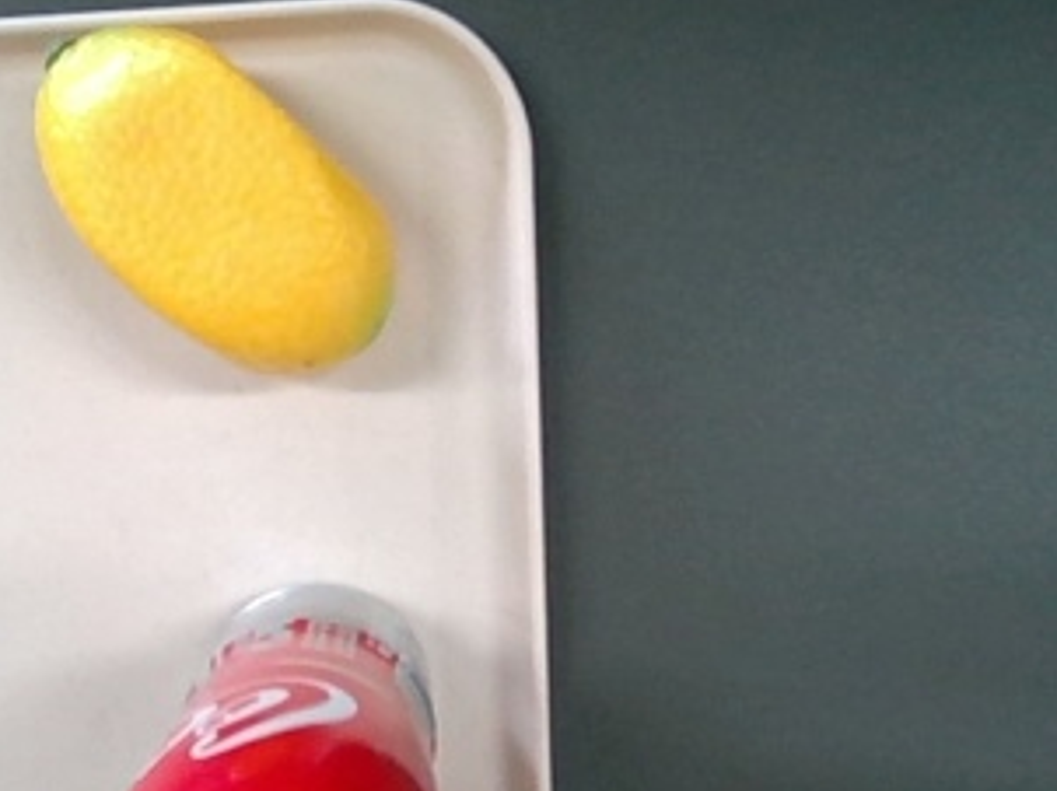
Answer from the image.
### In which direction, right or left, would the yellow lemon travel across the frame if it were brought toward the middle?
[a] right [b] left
[a]

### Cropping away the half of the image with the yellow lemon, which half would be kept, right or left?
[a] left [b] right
[b]

